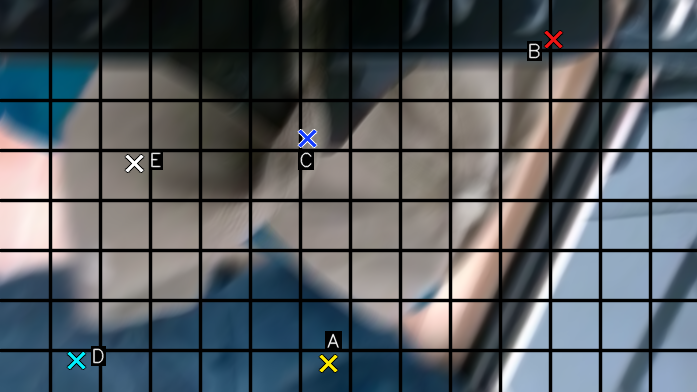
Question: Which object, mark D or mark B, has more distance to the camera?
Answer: mark D

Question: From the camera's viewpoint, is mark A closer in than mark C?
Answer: No

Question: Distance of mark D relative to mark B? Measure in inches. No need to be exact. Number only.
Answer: 11

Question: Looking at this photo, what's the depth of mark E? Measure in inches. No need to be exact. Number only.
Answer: 3

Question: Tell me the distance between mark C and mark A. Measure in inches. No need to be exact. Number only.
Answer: 8

